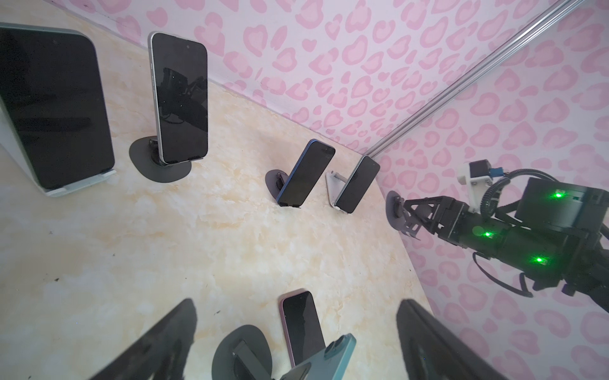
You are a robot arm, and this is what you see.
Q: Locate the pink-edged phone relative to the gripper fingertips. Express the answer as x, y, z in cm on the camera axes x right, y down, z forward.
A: (1.0, 15.9, 25.6)
